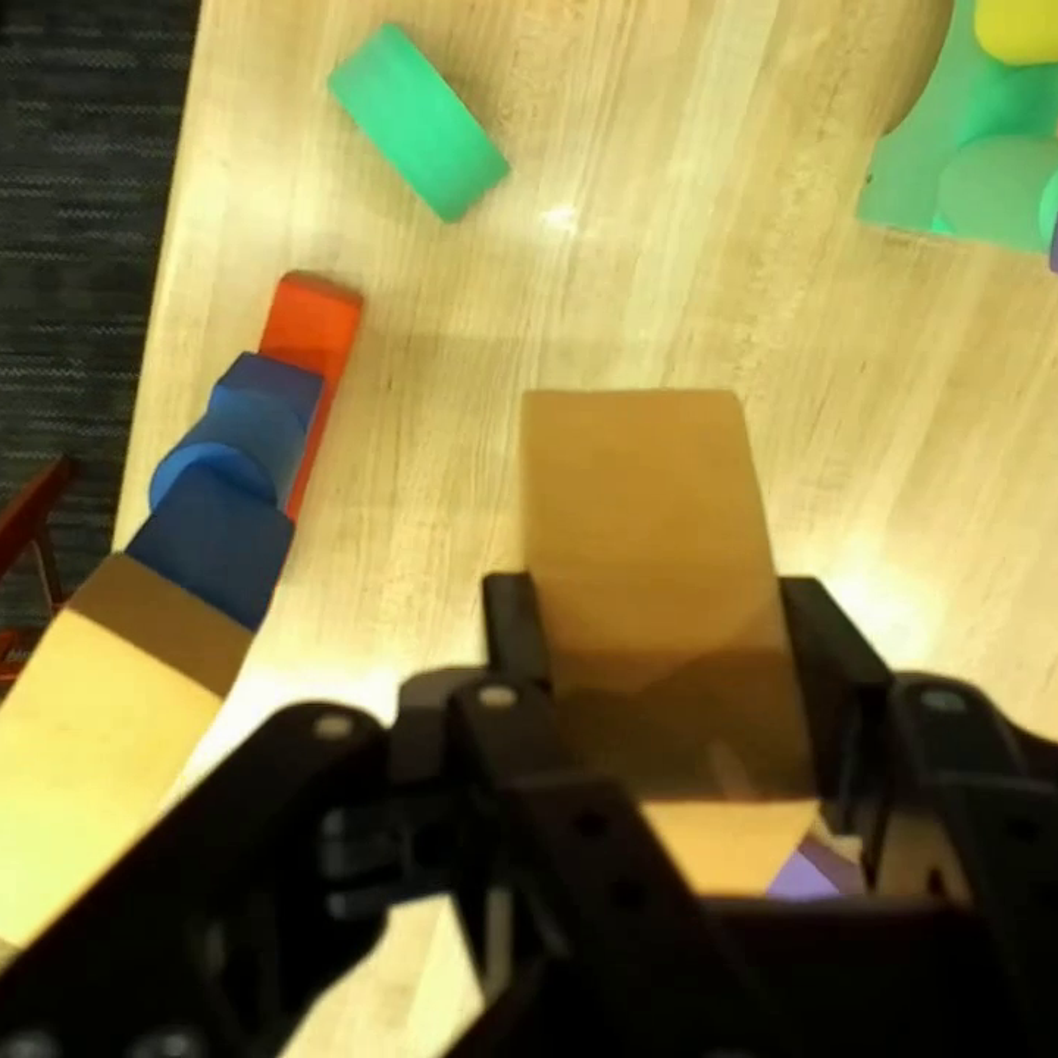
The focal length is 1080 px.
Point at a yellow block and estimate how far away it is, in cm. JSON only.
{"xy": [113, 703], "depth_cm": 21.3}
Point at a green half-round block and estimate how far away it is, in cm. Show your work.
Position in the image: (413, 119)
Endpoints: (357, 52), (480, 194)
Size in pixels = sqrt((480 - 357)**2 + (194 - 52)**2) = 188 px
Real size ~ 7.4 cm
Depth = focal length * real size / size in pixels = 1080 * 7.4 / 188 = 42.5 cm
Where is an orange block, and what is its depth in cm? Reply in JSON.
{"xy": [316, 310], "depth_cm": 45.4}
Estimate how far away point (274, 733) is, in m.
0.116
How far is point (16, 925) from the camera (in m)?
0.229
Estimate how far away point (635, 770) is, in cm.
14.2
